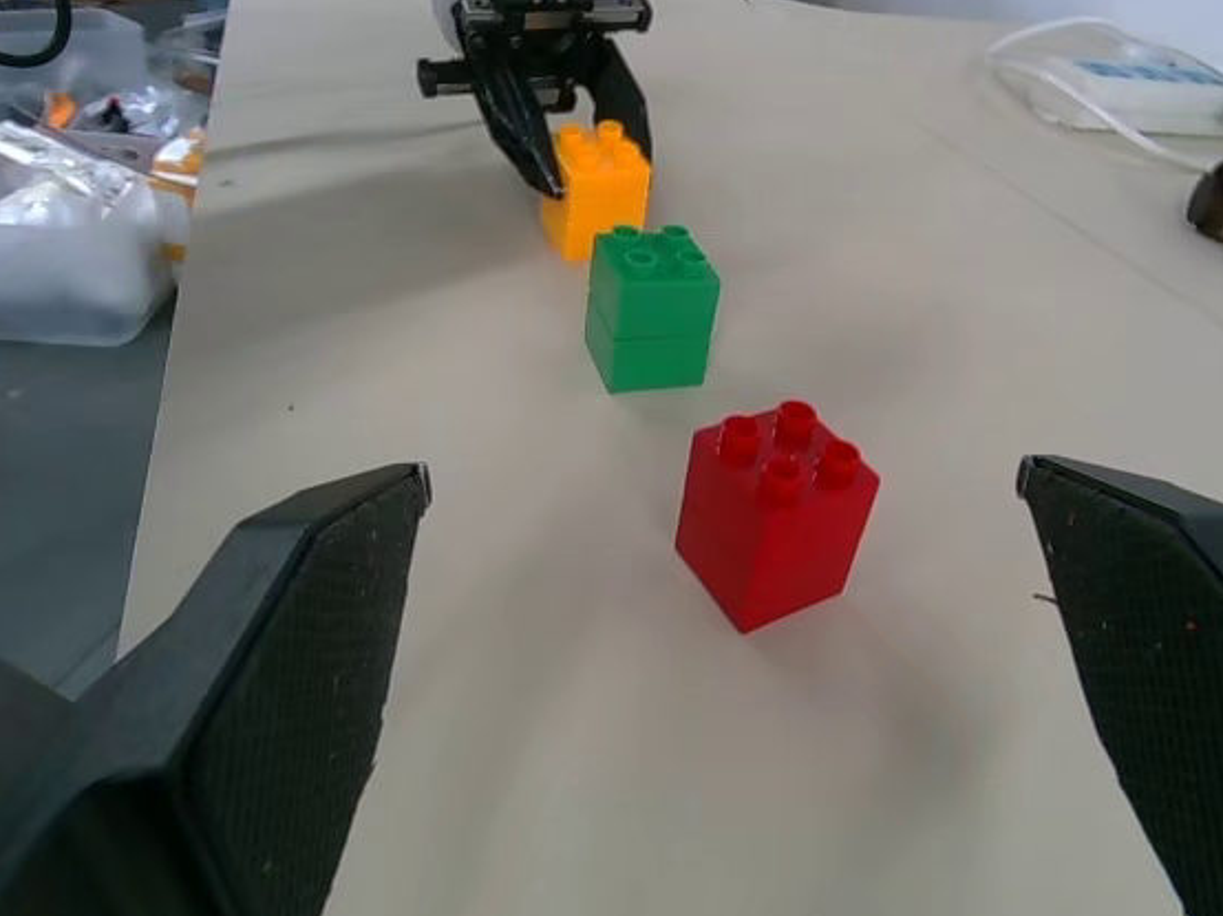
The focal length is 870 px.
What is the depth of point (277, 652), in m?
0.065
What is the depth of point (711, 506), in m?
0.196
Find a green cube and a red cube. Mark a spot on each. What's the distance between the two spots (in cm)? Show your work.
Green cube: pixel (654, 288), depth ≈ 24.9 cm
Red cube: pixel (778, 497), depth ≈ 17.8 cm
Offset across the image ≈ 6.0 cm
Depth offset = 24.9 − 17.8 = 7.1 cm
Distance = √(offset across the image² + depth offset²) = √(6.0² + 7.1²) = 9.3 cm
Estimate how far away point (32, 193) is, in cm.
121.6
